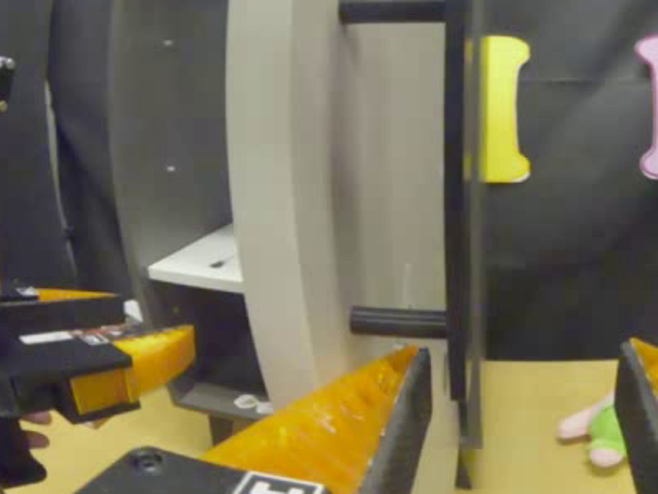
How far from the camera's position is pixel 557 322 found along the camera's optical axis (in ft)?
3.282

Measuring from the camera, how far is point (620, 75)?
82.3cm

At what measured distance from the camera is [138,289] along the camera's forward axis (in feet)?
1.816

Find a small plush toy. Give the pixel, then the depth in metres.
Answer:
(599, 431), 0.601 metres

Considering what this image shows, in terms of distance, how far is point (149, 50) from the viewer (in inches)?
19.94

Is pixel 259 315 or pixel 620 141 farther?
pixel 620 141

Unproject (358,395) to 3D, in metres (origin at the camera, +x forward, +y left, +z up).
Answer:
(0.135, -0.005, -0.044)

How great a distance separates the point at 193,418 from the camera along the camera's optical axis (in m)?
0.772

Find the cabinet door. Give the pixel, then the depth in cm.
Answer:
(332, 80), 16.7 cm

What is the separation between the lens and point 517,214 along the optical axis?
974 mm

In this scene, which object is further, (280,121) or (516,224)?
(516,224)

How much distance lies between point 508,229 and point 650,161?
1.034 ft

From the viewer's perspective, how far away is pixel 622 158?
86.3 centimetres

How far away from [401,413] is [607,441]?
603 mm

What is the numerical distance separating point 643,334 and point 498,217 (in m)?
0.411

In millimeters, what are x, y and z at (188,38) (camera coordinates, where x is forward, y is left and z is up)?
(548, 174, 247)

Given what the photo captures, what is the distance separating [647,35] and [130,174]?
0.905 m

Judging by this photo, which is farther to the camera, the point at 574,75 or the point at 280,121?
the point at 574,75

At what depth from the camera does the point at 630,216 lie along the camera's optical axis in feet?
2.903
